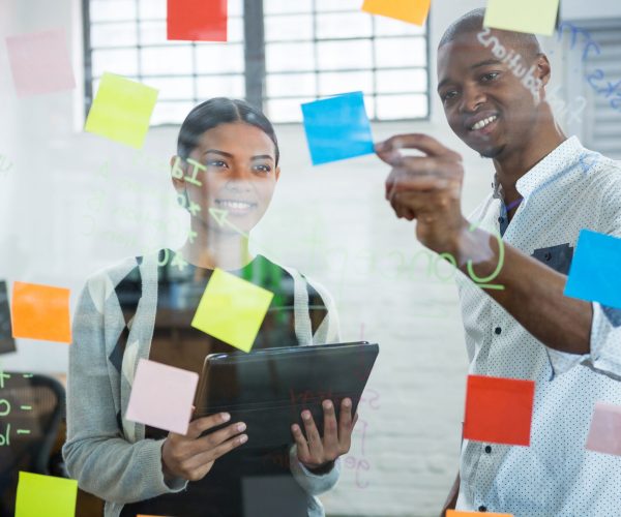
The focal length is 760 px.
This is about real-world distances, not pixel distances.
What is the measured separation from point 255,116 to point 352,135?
16cm

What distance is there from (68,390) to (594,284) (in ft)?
2.74

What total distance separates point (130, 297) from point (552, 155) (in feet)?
2.29

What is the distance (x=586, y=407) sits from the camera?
114 centimetres

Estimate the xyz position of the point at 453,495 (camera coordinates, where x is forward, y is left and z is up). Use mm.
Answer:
(1246, -234, -387)

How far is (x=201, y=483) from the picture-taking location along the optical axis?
1.24m

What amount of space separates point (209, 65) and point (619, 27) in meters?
0.63

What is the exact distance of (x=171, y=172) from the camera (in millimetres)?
1233

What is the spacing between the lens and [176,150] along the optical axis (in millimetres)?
1229

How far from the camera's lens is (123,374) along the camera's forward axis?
1.23 meters

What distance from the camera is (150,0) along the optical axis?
4.12 feet

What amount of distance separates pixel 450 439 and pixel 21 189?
2.70ft

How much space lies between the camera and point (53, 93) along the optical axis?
126 centimetres

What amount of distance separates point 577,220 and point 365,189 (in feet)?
1.04

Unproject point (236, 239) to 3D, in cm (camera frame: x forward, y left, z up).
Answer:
(122, 12, 3)

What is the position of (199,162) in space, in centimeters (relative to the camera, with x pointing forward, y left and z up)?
(121, 18, 15)

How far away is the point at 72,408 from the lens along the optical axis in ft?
4.10

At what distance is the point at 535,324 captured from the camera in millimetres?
1055
